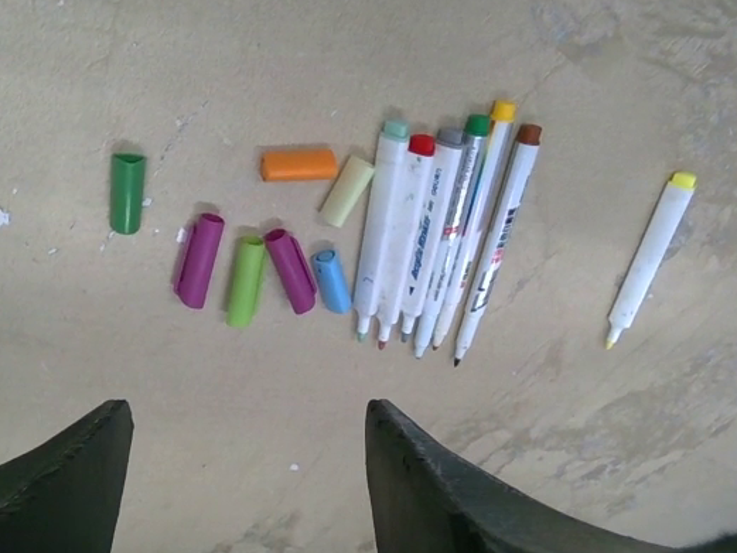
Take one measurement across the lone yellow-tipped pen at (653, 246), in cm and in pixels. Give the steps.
Physical size ~ 11.2 cm
Edges: (609, 348), (686, 172)
Size in pixels = sqrt((686 - 609)**2 + (348 - 172)**2) = 192 px
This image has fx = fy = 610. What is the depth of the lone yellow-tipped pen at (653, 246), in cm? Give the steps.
Depth = focal length * physical size / size in pixels = 610 * 11.2 / 192 = 35.6 cm
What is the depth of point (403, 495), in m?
0.103
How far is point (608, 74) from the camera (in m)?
0.279
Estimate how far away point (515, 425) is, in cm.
39.7
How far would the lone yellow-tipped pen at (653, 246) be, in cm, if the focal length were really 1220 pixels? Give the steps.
Depth = focal length * physical size / size in pixels = 1220 * 11.2 / 192 = 71.2 cm
